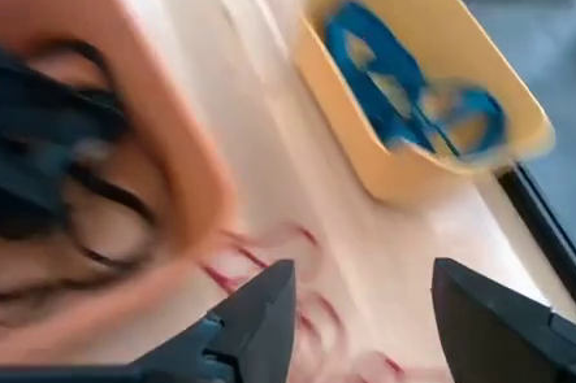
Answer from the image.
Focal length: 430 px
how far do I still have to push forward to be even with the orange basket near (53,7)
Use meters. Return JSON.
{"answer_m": 0.174}
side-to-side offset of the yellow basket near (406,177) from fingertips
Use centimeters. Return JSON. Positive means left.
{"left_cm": -4.7}
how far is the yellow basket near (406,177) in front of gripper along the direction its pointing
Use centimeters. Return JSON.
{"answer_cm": 17.6}
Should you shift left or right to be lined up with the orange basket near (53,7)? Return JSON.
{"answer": "left"}
